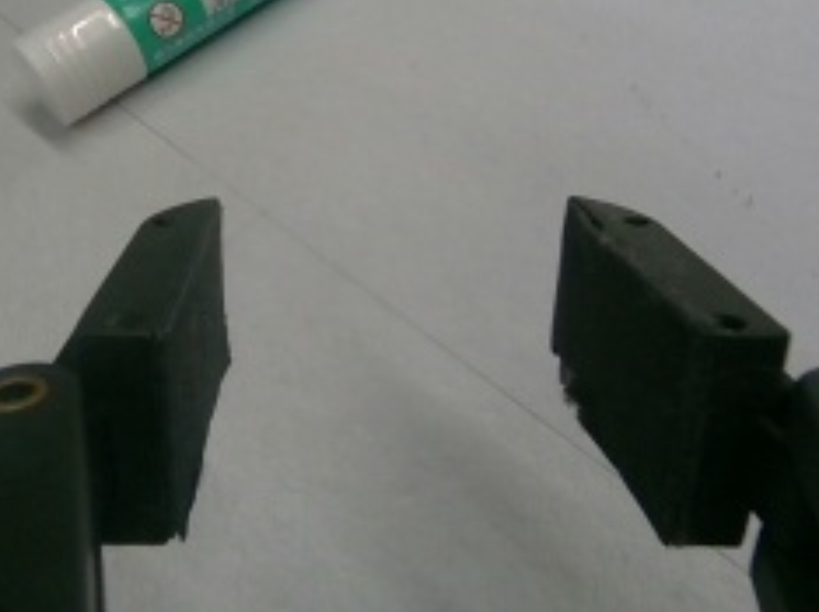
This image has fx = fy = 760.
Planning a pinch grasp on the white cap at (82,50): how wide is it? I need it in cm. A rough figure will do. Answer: Best guess: 3 cm.
